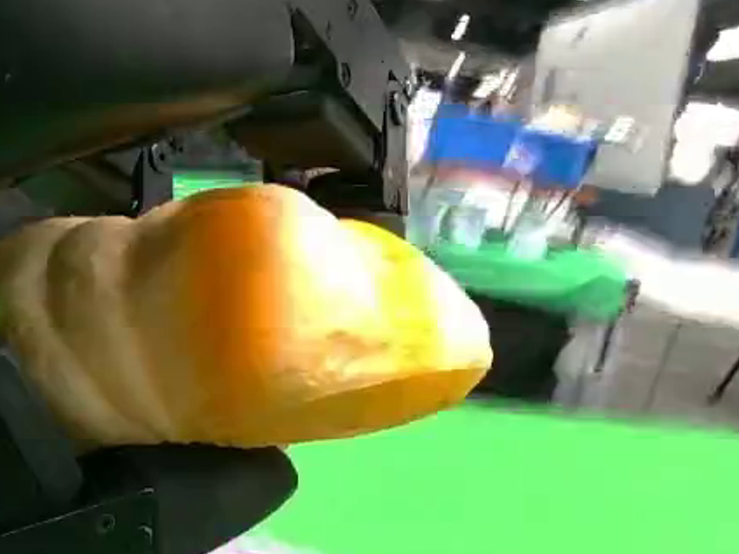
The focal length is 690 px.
1. Estimate how far from the lens the spot at pixel 589,495 is.
[A] 0.419 m [B] 0.761 m
A
2. The spot at pixel 556,499 is how far from the camera?
[A] 0.408 m [B] 0.198 m
A
3. How far back from the lens is the spot at pixel 673,74?
[A] 1.918 m [B] 1.194 m [C] 3.082 m
B
4. If I'm looking through this camera, how far away is the spot at pixel 565,453?
[A] 0.052 m [B] 0.228 m [C] 0.477 m [D] 0.109 m
C
